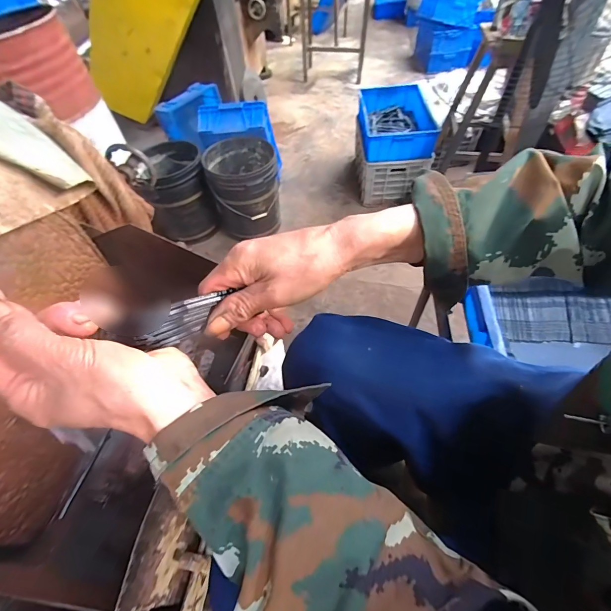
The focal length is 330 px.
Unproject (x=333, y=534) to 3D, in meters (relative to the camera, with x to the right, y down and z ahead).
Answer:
(0.017, 0.141, 0.205)

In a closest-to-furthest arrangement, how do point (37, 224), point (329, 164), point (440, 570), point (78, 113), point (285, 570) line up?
point (285, 570) → point (440, 570) → point (37, 224) → point (78, 113) → point (329, 164)

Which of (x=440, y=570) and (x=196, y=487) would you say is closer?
(x=196, y=487)

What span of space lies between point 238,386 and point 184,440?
0.322m

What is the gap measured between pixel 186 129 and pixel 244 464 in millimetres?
2219

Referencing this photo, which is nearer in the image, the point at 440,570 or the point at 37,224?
the point at 440,570

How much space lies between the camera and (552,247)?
269mm

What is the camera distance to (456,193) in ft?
0.855

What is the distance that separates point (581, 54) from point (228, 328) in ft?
8.051

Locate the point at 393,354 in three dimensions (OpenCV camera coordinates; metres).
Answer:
(0.089, 0.050, 0.337)

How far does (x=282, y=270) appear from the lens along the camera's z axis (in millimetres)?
249

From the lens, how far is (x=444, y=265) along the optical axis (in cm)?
27.2

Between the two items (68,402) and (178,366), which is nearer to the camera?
(68,402)

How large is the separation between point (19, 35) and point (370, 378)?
185.3 cm

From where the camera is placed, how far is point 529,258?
0.283 m

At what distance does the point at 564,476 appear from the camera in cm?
26.5

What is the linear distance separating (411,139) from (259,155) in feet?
2.650

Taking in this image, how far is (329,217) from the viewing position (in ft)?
6.697

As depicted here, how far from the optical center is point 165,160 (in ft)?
6.259

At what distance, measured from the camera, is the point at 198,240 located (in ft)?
6.245

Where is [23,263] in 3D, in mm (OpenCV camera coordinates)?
(-374, -55, 439)

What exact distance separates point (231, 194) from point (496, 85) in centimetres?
162.4

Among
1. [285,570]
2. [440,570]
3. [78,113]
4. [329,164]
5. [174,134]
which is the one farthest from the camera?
[329,164]
